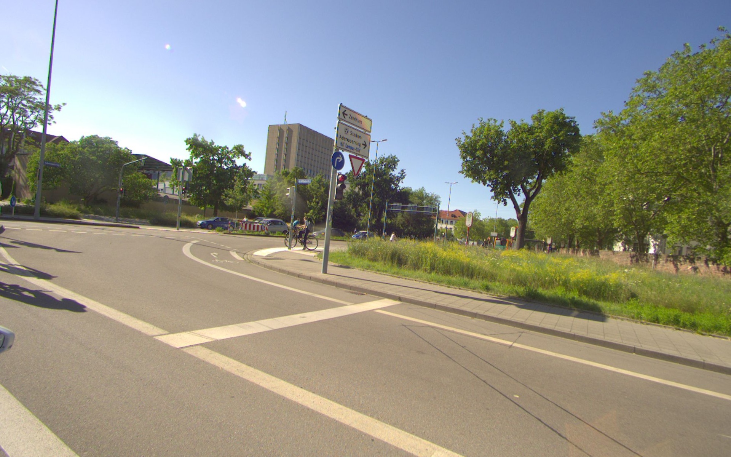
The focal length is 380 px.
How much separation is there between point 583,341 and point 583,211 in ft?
123

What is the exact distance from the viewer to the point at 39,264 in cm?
831

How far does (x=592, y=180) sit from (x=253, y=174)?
43.3 metres

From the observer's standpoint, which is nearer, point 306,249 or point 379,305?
point 379,305

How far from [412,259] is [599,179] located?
88.8 ft

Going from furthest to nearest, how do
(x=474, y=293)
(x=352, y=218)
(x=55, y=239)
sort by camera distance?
(x=352, y=218) > (x=55, y=239) > (x=474, y=293)

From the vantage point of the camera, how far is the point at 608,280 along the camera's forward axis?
11877 millimetres

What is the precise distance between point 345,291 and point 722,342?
8690 millimetres

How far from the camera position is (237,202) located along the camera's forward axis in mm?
46080

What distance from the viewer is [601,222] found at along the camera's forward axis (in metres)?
43.7

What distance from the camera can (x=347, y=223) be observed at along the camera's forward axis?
260ft

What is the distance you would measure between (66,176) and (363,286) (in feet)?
138

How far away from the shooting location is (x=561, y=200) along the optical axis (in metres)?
50.6

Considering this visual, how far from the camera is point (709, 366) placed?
21.5 ft

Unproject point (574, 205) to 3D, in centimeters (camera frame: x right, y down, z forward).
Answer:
(2284, -353, 4135)

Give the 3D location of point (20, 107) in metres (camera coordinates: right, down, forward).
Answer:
(-50.90, -18.51, 55.12)

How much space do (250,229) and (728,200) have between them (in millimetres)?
34183

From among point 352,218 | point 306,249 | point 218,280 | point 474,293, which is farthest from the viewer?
point 352,218

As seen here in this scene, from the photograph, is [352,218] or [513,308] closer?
[513,308]

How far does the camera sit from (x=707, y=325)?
8.96m

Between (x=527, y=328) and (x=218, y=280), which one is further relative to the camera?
(x=218, y=280)

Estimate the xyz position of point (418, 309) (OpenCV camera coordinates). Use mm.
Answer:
(1211, 1599, 8790)

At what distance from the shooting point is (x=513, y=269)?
42.4 feet
